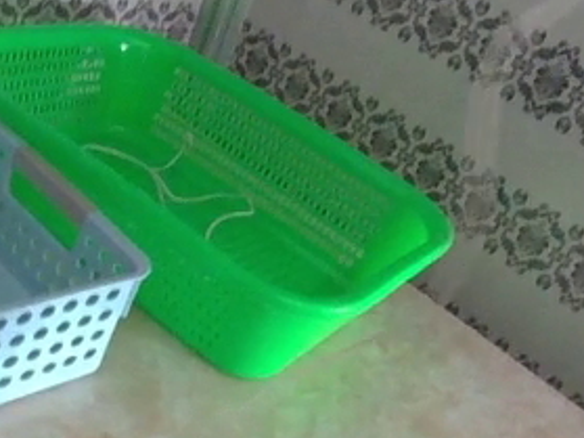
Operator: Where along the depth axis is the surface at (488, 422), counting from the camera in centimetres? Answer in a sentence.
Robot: It's 62.3 centimetres away.
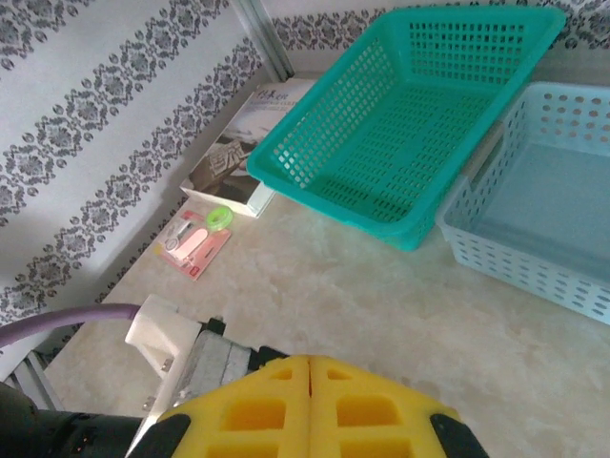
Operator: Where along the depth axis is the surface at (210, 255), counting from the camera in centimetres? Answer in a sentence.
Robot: It's 58.2 centimetres away.
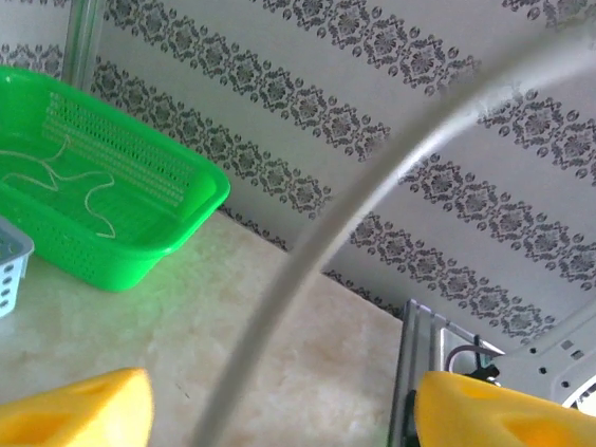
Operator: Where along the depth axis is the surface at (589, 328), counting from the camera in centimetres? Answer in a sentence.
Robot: It's 35.6 centimetres away.
